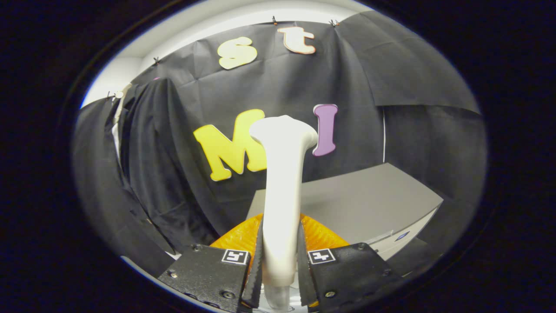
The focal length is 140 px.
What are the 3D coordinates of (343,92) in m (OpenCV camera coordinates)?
(0.320, -0.391, 0.596)

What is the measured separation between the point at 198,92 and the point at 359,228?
0.837 m

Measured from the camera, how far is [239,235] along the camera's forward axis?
9.4cm

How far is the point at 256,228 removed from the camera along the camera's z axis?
11.0cm

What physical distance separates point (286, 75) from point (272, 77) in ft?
0.216

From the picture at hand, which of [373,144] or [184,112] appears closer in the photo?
[184,112]

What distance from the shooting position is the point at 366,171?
1.402ft

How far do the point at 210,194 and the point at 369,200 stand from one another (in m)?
0.707

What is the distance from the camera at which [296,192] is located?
0.441 ft

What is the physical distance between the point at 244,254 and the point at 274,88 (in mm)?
656

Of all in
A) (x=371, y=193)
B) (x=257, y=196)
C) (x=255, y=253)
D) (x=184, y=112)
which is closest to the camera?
(x=255, y=253)

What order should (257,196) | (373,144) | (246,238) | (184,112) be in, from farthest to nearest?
(373,144) > (184,112) > (257,196) > (246,238)

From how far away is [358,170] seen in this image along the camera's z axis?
75.3 centimetres

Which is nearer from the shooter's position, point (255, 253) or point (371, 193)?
point (255, 253)

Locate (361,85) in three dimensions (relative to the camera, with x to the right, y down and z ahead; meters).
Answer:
(0.419, -0.439, 0.553)

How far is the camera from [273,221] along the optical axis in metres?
0.113

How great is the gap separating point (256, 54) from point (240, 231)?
768mm

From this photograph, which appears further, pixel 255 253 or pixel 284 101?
pixel 284 101

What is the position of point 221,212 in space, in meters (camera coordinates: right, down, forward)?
(-0.343, 0.356, 0.688)

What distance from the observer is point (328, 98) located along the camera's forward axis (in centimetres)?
60.3

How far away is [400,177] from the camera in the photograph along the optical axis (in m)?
0.321

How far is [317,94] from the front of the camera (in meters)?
0.592

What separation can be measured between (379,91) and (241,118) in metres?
0.702
